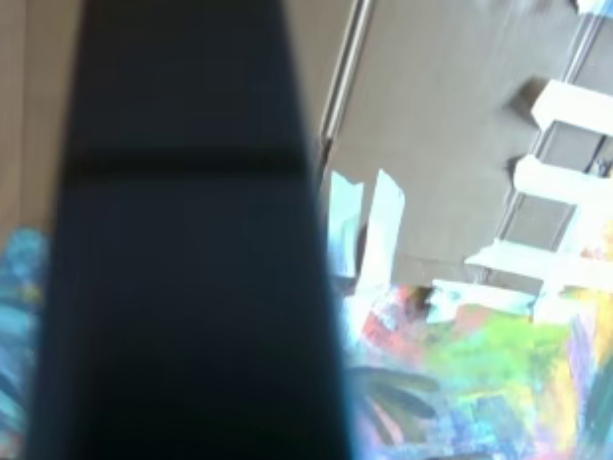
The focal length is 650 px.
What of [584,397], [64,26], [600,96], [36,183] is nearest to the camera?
[64,26]

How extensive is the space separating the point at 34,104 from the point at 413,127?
21.66 inches

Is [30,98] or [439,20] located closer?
[30,98]

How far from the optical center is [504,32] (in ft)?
3.127

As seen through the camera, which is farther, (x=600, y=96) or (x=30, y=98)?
(x=600, y=96)

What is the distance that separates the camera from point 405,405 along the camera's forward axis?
1.257 m

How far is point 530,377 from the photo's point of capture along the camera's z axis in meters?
1.269

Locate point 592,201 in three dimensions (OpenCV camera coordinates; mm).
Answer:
(437, -43, 1105)

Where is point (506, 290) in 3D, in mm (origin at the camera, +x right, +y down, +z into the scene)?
(331, 104, 1165)

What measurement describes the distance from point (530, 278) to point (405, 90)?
1.351ft

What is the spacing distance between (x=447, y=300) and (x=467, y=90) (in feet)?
1.196

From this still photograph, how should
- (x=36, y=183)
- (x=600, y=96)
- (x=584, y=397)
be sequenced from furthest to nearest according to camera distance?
(x=584, y=397) > (x=600, y=96) > (x=36, y=183)

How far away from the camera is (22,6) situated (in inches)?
31.02

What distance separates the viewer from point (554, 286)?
117.7cm

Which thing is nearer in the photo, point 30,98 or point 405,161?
point 30,98

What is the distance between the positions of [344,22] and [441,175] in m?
0.283

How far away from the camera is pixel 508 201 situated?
108.2 centimetres

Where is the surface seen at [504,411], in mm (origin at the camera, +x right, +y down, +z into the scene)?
(370, 348, 1298)

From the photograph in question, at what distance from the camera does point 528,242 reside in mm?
1127

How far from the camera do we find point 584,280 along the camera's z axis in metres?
1.179

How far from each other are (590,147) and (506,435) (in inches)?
23.26

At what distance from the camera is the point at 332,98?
37.67 inches

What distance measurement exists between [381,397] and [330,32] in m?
0.680
